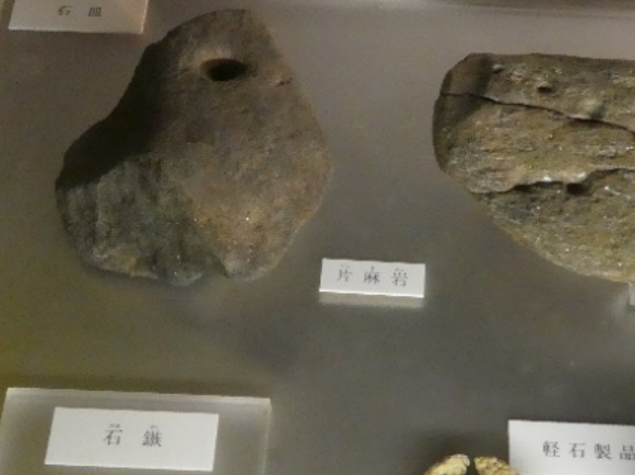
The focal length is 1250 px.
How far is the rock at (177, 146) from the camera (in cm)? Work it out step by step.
Edges: (193, 17), (193, 282)
True size: about 14.3 cm
Apparent size = 282 - 17 = 265 px
Depth = focal length * true size / apparent size = 1250 * 14.3 / 265 = 67.5 cm
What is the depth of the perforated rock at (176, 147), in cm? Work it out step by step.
Edges: (192, 18), (192, 284)
True size: about 14.4 cm
Apparent size = 284 - 18 = 266 px
Depth = focal length * true size / apparent size = 1250 * 14.4 / 266 = 67.7 cm
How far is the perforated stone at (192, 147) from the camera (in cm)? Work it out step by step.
Edges: (192, 18), (192, 283)
True size: about 14.3 cm
Apparent size = 283 - 18 = 265 px
Depth = focal length * true size / apparent size = 1250 * 14.3 / 265 = 67.5 cm
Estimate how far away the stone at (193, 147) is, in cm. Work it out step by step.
Edges: (195, 17), (195, 282)
True size: about 14.4 cm
Apparent size = 282 - 17 = 265 px
Depth = focal length * true size / apparent size = 1250 * 14.4 / 265 = 67.9 cm
